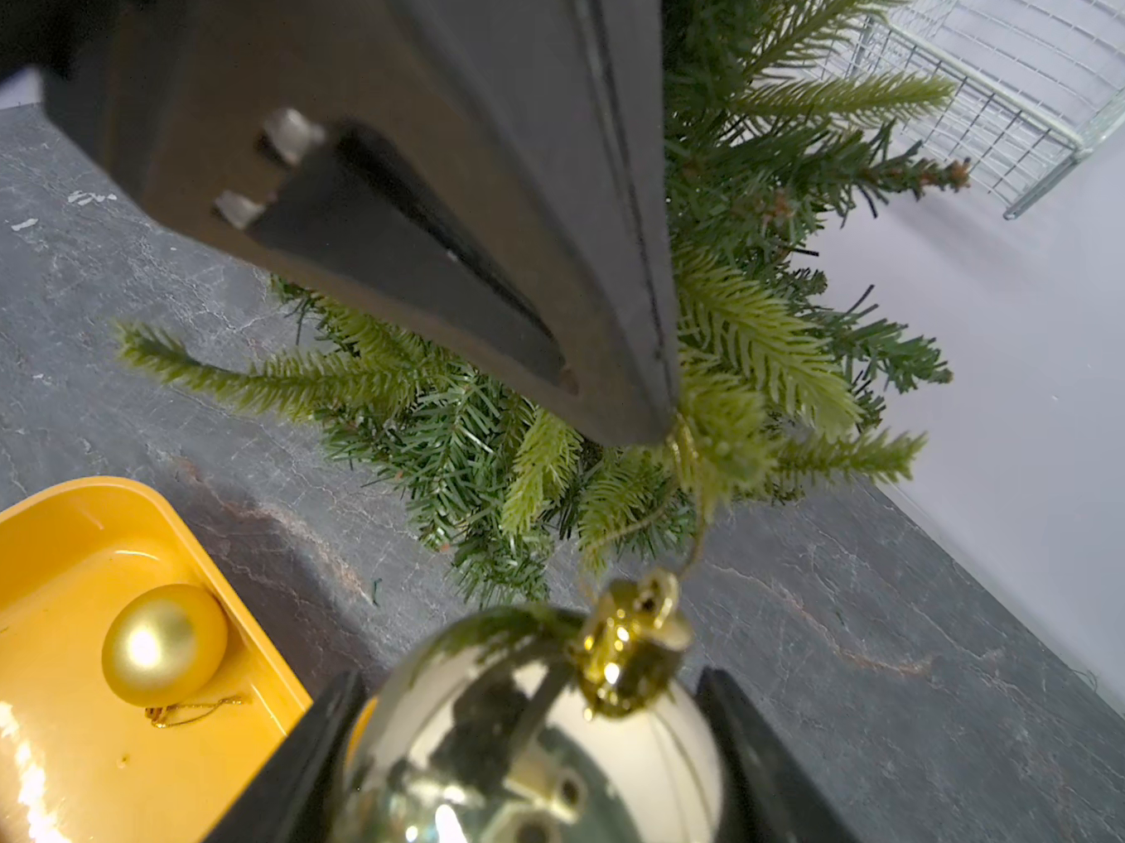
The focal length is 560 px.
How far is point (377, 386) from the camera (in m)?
0.214
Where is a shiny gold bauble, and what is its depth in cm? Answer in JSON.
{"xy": [166, 632], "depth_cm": 29.2}
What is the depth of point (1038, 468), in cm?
41.0
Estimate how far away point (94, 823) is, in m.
0.283
